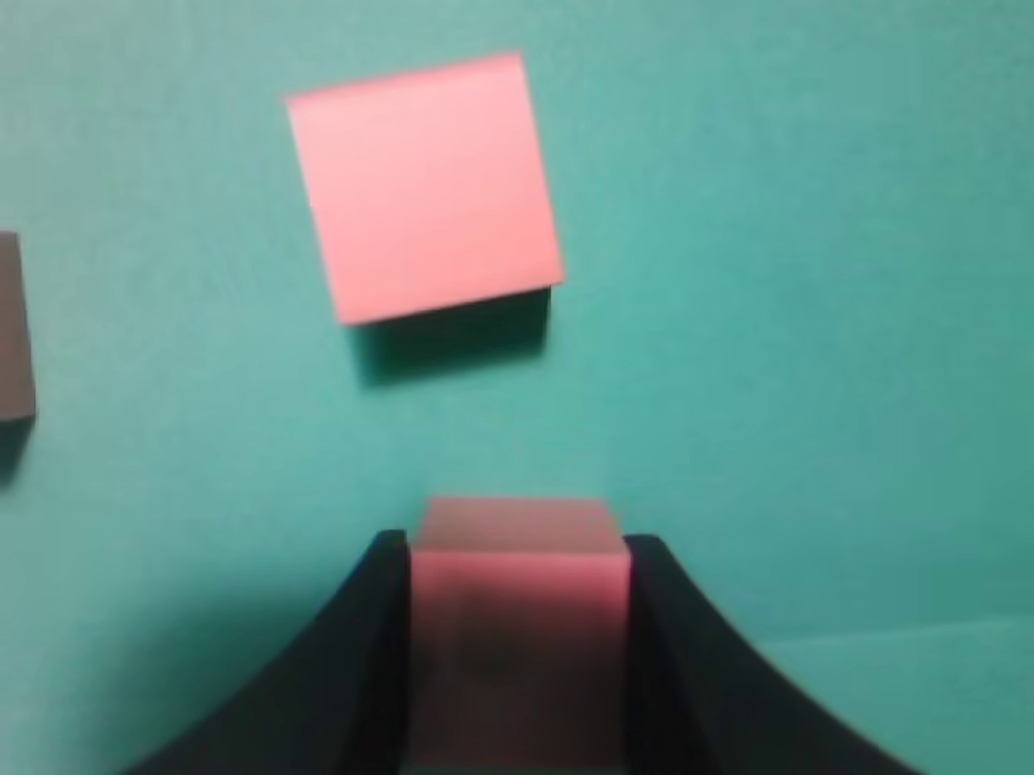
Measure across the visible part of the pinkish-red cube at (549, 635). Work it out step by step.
Actual size ≈ 2.8 cm
Opposite edges: (411, 632), (625, 638)
Size in pixels = √((625 − 411)² + (638 − 632)²) = 214 px
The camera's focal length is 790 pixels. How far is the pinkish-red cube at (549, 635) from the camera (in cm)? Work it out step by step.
Distance = focal length × actual size ÷ size in pixels = 790 × 2.8 ÷ 214 = 10.3 cm
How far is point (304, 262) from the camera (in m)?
0.128
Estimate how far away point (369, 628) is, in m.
0.090
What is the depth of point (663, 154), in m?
0.128
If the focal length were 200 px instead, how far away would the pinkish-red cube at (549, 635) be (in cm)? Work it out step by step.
Distance = focal length × actual size ÷ size in pixels = 200 × 2.8 ÷ 214 = 2.6 cm
